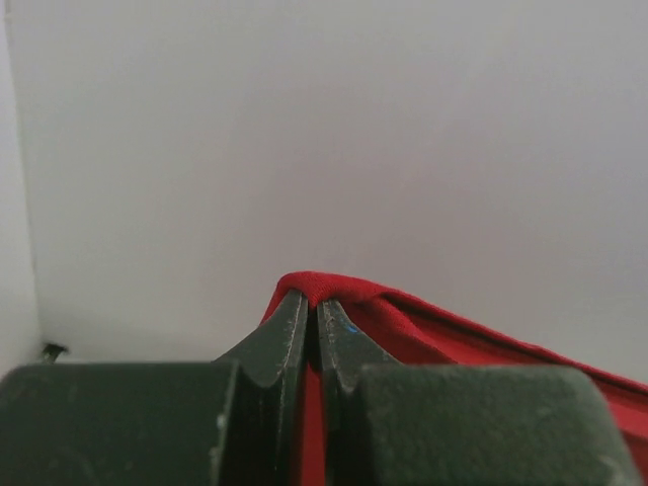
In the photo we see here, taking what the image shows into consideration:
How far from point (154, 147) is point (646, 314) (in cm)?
67.5

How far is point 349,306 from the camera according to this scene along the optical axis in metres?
0.14

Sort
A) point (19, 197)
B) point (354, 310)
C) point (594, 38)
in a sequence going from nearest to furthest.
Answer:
point (354, 310) < point (594, 38) < point (19, 197)

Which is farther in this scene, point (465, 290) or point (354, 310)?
point (465, 290)

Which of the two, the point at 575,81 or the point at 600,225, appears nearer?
the point at 575,81

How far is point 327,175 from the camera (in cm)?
42.2

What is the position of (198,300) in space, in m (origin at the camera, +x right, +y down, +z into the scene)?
(-0.162, 0.074, 0.549)

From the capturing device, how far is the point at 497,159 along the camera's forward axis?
1.329 ft

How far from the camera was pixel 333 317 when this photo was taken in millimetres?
110

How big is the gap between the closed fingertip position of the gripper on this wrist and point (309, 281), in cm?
2.0

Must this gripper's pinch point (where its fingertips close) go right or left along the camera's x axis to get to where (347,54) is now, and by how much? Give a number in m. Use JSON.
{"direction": "right", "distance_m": 0.029}

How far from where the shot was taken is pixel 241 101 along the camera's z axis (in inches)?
14.64

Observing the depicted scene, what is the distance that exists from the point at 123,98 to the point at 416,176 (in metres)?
0.30

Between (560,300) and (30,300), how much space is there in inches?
28.53

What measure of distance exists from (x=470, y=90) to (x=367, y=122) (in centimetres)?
9.7

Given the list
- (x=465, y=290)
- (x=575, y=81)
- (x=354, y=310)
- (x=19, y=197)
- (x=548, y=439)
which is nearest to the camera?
(x=548, y=439)

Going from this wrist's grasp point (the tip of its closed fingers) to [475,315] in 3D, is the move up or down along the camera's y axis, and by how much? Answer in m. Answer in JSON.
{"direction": "down", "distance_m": 0.079}

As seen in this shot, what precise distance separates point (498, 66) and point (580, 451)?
389 mm

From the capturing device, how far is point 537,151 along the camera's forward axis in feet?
1.31

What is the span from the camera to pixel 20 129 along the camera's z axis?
391mm

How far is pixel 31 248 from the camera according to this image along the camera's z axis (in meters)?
0.49

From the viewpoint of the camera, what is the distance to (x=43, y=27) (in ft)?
1.09

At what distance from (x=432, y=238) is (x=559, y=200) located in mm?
141

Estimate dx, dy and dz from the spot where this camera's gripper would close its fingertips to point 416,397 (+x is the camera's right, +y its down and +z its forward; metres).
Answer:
(0.010, -0.005, -0.115)

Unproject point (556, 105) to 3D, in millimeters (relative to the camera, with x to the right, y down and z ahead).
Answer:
(226, -132, 368)

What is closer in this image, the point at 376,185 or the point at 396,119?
the point at 396,119

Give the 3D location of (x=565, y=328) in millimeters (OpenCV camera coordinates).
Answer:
(365, 120, 575)
